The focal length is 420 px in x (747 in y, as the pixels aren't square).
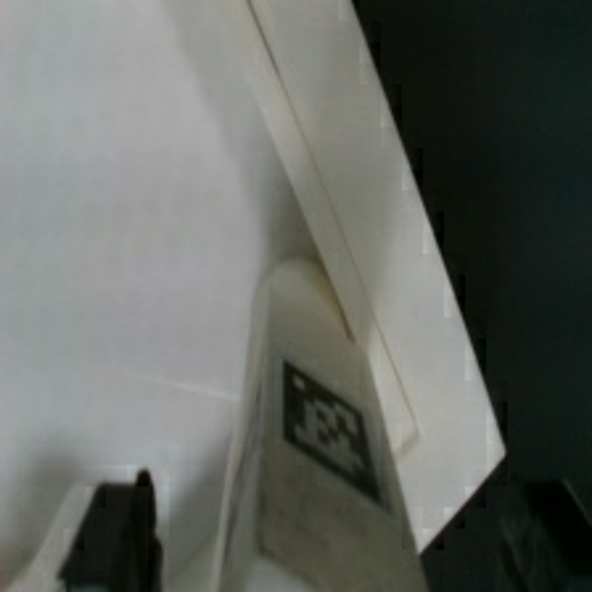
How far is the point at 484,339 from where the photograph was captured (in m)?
0.153

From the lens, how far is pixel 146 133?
13.3cm

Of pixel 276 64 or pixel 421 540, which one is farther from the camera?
pixel 421 540

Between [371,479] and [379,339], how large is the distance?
0.042 m

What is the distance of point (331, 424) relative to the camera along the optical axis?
88 millimetres

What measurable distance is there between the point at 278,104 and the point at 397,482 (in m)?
0.060

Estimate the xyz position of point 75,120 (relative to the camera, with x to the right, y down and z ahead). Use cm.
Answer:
(-7.0, -3.0, 13.1)

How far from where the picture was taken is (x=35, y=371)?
0.146 metres

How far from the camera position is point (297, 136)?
0.359 ft

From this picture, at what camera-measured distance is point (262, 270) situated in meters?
0.143

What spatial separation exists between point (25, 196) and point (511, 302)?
0.546 ft

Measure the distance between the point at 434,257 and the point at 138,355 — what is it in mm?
100

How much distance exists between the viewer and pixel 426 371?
0.124m

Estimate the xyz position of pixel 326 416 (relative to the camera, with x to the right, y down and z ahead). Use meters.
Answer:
(0.006, 0.015, 0.089)

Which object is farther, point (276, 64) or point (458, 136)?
point (458, 136)

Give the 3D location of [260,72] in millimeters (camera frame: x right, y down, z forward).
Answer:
(-10, -31, 106)

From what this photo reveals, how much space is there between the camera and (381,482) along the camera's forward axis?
8.4 cm

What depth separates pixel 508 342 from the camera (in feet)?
0.505

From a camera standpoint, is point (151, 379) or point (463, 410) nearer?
point (463, 410)
